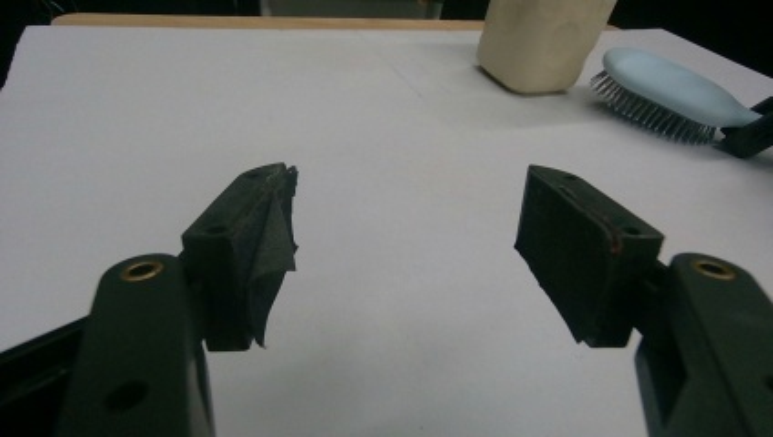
Planning a pinch grasp on the brush @ <660, 95>: how wide is it? A rough figure will do. 6 centimetres, roughly.
Can you tell how far the brush @ <660, 95> is from the camera? A rough figure will do. Somewhere near 33 centimetres.
